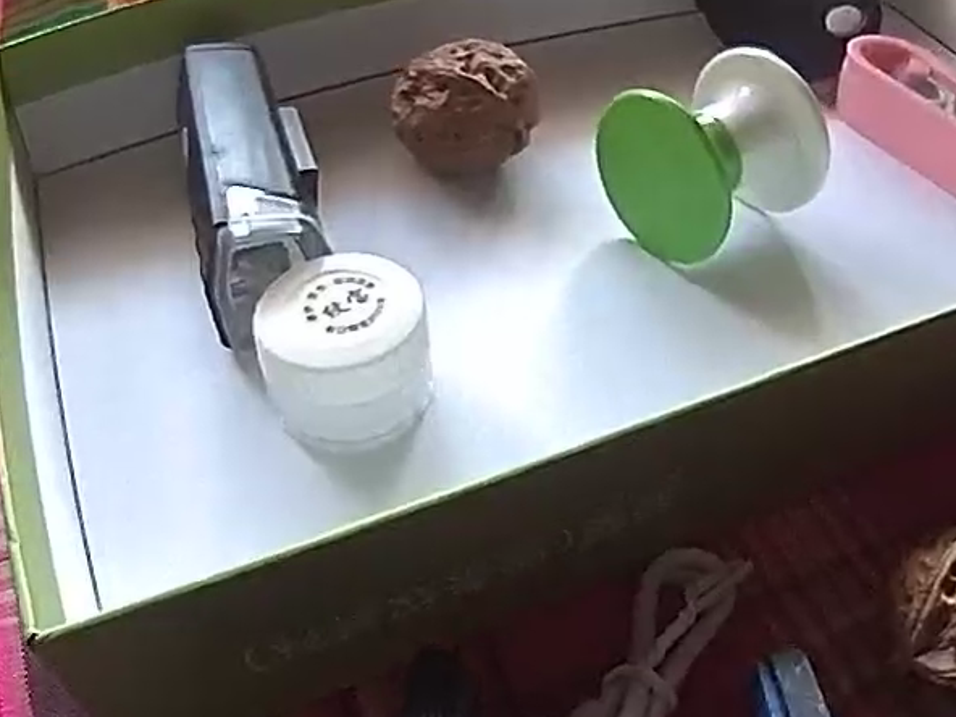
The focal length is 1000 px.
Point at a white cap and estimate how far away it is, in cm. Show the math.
Pixel: (339, 330)
Opposite edges: (259, 358), (428, 340)
Size in pixels = √((428 - 259)² + (358 - 340)²) = 170 px
Real size ≈ 2.5 cm
Depth = focal length · real size / size in pixels = 1000 · 2.5 / 170 = 14.7 cm
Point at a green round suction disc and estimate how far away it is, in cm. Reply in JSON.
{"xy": [662, 162], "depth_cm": 17.0}
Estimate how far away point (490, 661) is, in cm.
13.1
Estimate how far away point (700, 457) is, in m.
0.124
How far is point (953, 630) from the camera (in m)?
0.115
